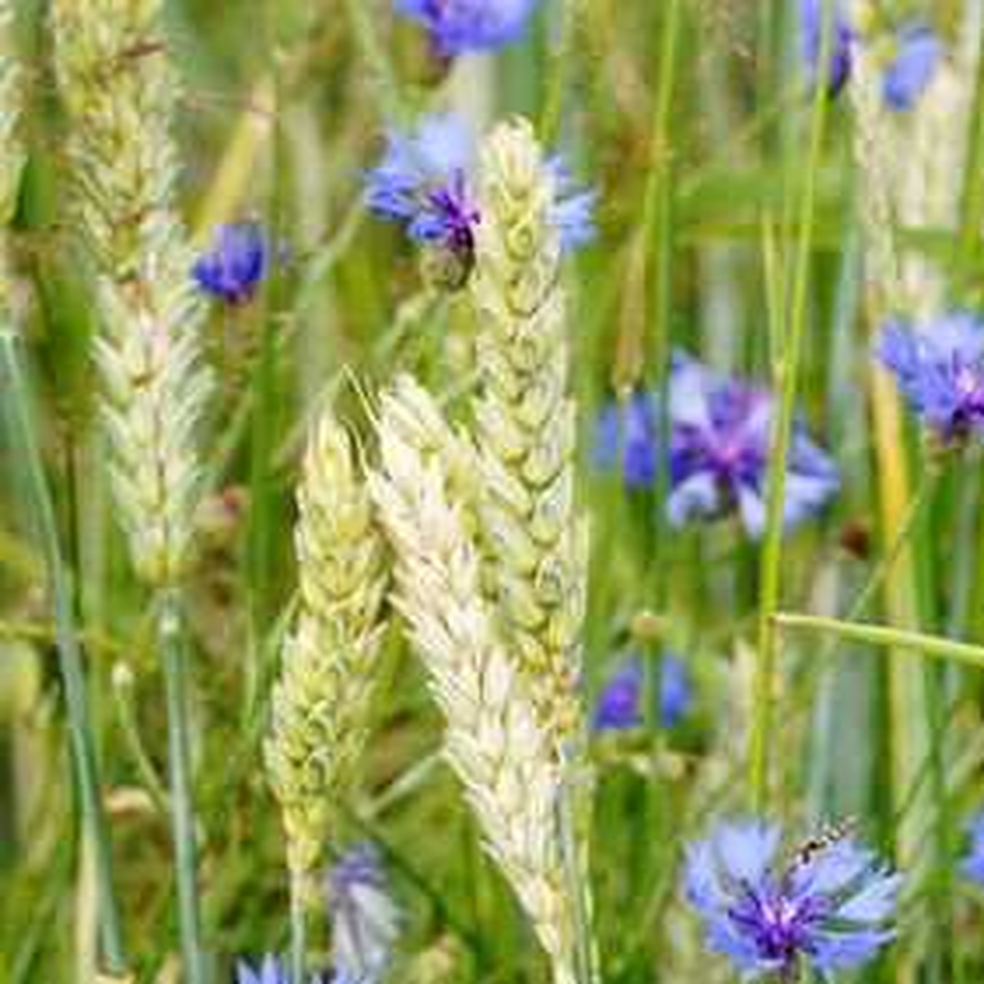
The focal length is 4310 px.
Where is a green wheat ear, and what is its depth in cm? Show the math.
Pixel: (527, 421)
Edge pixels: (513, 120), (555, 737)
Apparent size = sqrt((555 - 513)^2 + (737 - 120)^2) = 618 px
True size: about 7.8 cm
Depth = focal length * true size / apparent size = 4310 * 7.8 / 618 = 54.4 cm
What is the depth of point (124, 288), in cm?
67.3
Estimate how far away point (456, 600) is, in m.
0.525
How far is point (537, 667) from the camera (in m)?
0.550
